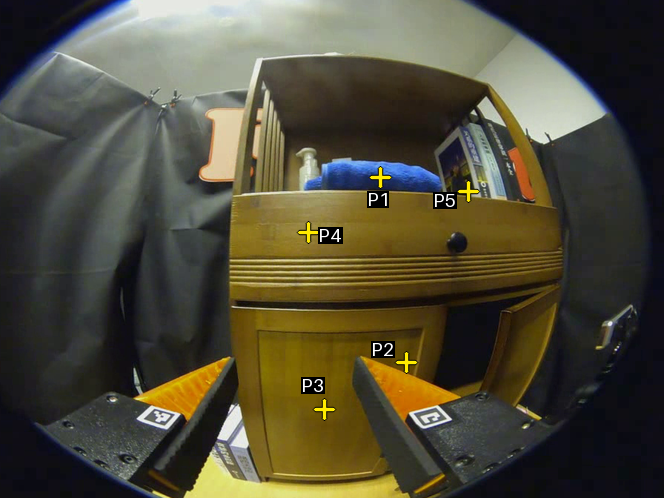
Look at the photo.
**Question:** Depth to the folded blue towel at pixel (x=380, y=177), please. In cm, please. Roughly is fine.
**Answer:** 30

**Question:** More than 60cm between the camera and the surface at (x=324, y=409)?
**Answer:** No.

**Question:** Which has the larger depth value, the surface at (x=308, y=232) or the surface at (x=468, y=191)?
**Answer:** surface at (x=468, y=191)

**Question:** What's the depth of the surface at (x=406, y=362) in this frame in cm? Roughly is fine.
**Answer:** 26

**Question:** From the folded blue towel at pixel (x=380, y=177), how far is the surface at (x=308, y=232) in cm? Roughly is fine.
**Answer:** 13

